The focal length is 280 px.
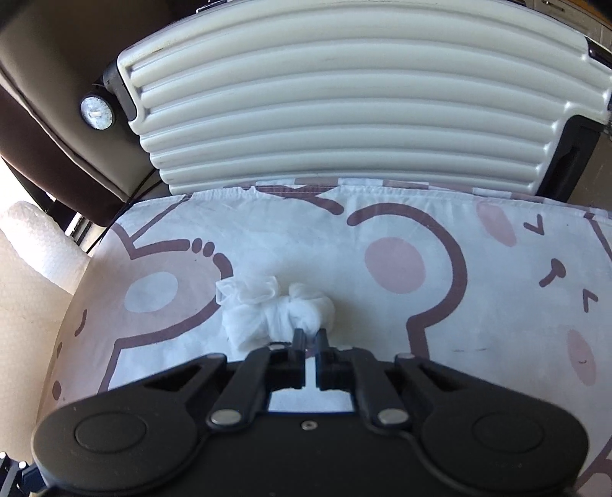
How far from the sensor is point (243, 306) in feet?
0.511

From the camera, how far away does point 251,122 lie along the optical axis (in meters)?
0.219

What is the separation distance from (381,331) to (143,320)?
19.9 cm

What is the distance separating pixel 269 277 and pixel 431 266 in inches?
4.63

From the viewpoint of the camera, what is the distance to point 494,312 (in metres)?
0.170

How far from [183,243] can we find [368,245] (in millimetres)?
172

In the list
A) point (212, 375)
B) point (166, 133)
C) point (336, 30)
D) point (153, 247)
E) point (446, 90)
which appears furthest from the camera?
point (153, 247)

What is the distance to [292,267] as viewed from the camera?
218 mm

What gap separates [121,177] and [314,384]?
34.2 centimetres

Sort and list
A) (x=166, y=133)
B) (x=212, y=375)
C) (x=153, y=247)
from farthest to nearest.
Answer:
(x=153, y=247)
(x=166, y=133)
(x=212, y=375)

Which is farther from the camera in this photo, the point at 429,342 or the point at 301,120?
the point at 301,120

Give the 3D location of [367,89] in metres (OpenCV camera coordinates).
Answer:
(0.041, -0.132, 0.181)

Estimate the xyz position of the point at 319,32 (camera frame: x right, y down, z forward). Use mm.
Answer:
(5, -159, 147)

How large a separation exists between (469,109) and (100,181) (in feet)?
1.341

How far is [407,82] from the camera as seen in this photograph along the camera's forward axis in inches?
6.67

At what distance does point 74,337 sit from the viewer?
8.93 inches

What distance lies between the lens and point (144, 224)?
11.21 inches

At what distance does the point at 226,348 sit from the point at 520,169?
300 millimetres

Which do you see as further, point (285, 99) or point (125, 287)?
point (125, 287)

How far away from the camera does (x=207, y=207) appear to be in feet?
0.877

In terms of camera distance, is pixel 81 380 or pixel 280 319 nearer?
pixel 280 319

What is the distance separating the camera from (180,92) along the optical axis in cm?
19.3

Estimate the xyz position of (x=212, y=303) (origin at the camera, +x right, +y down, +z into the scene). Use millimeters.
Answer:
(-79, 30, 215)
